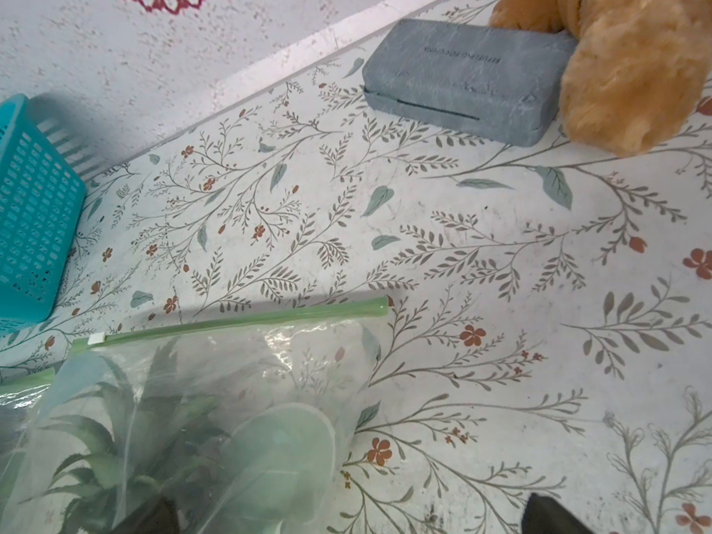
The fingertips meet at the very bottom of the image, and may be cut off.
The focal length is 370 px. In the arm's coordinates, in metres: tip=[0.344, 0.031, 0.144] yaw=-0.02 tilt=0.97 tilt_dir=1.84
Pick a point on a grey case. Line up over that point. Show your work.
Grey case: at (474, 80)
Going straight down, the gripper lands at: (443, 512)
Gap right in the image ≈ 0.056 m
Gap up in the image ≈ 0.265 m
Image right, in the arm's axes = (cos(yaw), sin(yaw)) = (cos(-0.02), sin(-0.02)) = (1.000, -0.020)
Image up, in the arm's axes = (-sin(yaw), cos(yaw)) = (0.020, 1.000)
Move = gap right × image right + gap up × image up = 0.056 × (1.000, -0.020) + 0.265 × (0.020, 1.000) = (0.061, 0.264) m
Target = tip + move = (0.344, 0.031) + (0.061, 0.264) = (0.405, 0.295) m
Distance to move = √(0.061² + 0.264²) = 0.271 m
Lined up before moving (within 0.02 m)? 0.271 ≥ 0.02, so no
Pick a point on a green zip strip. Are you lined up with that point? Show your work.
Green zip strip: at (369, 307)
Going straight down, the gripper lands at: (443, 512)
Gap right in the image ≈ -0.034 m
Gap up in the image ≈ 0.115 m
Image right, in the arm's axes = (cos(yaw), sin(yaw)) = (cos(-0.02), sin(-0.02)) = (1.000, -0.020)
Image up, in the arm's axes = (-sin(yaw), cos(yaw)) = (0.020, 1.000)
Move = gap right × image right + gap up × image up = -0.034 × (1.000, -0.020) + 0.115 × (0.020, 1.000) = (-0.032, 0.116) m
Target = tip + move = (0.344, 0.031) + (-0.032, 0.116) = (0.312, 0.147) m
Distance to move = √((-0.032)² + 0.116²) = 0.120 m
Lined up (within 0.02 m)? 0.120 ≥ 0.02, so no
